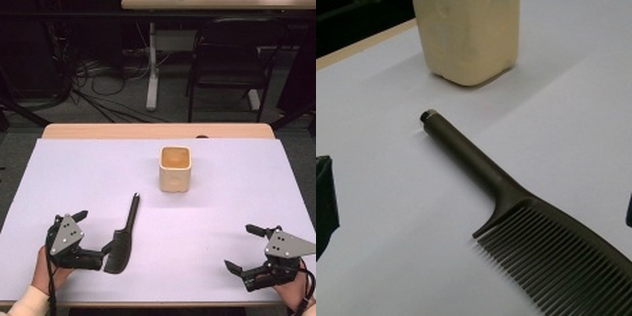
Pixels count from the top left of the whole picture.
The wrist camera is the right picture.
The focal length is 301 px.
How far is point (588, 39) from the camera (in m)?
0.361
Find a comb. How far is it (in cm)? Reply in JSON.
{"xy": [555, 249], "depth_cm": 16.0}
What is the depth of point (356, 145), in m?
0.257
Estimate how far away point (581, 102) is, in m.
0.266
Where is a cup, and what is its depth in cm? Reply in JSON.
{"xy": [468, 38], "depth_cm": 26.3}
